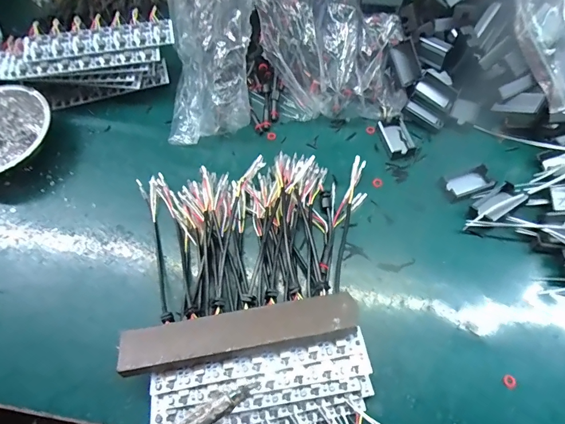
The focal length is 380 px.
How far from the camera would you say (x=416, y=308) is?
369 mm

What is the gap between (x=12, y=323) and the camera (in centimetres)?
37.6

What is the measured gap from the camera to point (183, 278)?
39.2 centimetres

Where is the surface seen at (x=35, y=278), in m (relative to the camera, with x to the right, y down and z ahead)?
(-0.260, 0.070, 0.399)

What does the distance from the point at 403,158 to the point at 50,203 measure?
0.410m

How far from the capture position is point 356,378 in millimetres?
324

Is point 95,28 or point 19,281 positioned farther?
point 95,28

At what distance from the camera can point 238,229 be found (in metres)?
0.407

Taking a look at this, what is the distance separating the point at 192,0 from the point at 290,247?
354 mm

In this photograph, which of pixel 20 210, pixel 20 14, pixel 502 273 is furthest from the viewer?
pixel 20 14

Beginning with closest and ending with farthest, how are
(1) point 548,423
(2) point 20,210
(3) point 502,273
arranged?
(1) point 548,423
(3) point 502,273
(2) point 20,210

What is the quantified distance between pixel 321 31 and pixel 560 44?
0.254 meters

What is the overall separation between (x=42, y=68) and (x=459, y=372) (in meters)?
0.552

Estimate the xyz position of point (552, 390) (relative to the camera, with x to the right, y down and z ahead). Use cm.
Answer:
(23.2, 15.4, 32.6)

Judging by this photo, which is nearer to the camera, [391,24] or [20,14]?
[391,24]

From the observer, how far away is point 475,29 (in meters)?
0.448

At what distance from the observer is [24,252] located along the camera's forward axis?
40.7cm

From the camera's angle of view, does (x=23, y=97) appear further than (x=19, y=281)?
Yes

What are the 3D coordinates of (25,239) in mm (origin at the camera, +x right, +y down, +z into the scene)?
(-278, 30, 411)

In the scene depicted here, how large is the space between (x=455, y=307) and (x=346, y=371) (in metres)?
0.132

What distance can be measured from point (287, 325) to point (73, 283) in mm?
230

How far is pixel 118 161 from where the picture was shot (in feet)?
1.505

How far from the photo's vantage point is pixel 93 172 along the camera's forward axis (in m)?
0.455
